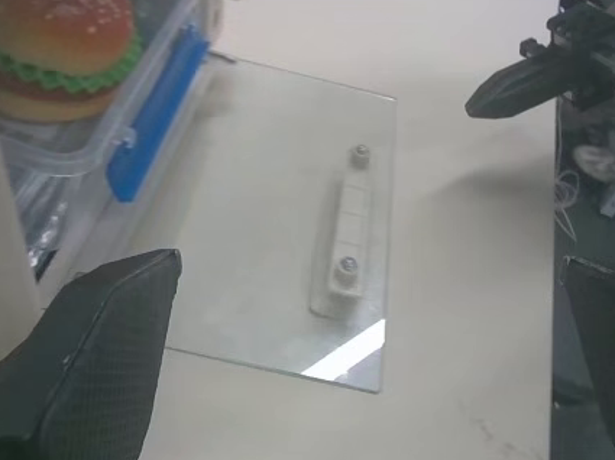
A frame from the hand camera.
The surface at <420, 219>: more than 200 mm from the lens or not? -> Yep
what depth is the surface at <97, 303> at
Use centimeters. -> 7.3 cm
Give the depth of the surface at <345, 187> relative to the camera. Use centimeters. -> 35.3 cm
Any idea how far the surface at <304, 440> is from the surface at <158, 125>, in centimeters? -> 16.0 cm
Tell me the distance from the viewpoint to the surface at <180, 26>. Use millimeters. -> 285 mm
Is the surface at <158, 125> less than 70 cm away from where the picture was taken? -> Yep
